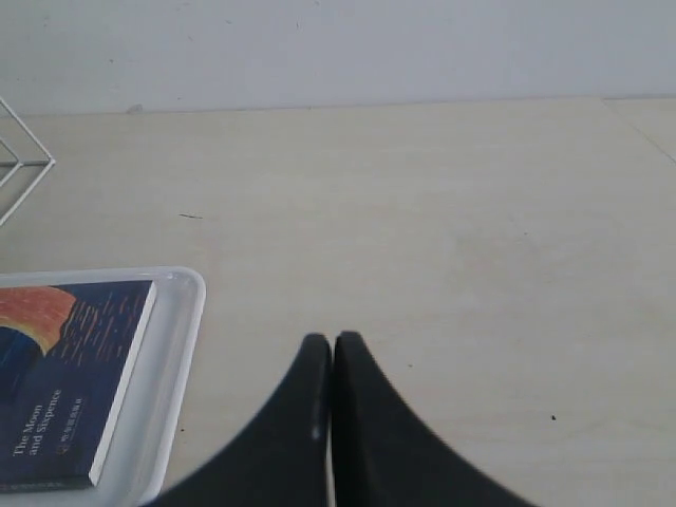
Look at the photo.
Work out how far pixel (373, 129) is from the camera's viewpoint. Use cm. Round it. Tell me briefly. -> Approximately 61 centimeters.
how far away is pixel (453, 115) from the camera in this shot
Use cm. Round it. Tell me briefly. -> About 64 centimeters.
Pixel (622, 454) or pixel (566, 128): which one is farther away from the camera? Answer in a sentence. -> Pixel (566, 128) sits farther back.
